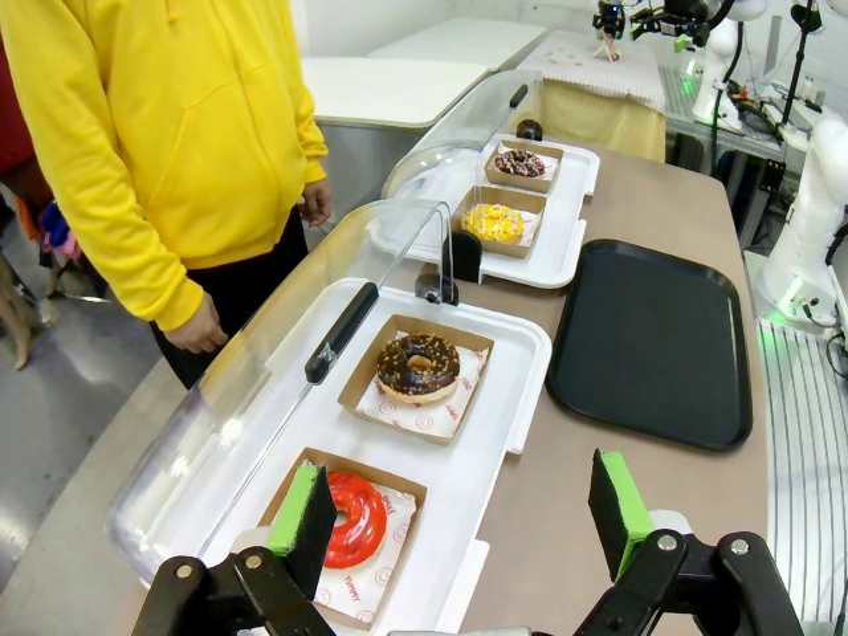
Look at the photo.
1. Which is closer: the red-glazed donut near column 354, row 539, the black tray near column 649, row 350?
red-glazed donut
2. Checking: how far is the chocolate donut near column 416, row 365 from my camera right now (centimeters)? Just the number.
52.9
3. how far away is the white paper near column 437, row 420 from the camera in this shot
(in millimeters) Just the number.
504
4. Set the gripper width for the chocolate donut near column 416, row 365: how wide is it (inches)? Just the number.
3.5
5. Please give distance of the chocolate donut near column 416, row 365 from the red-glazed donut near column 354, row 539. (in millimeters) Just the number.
209
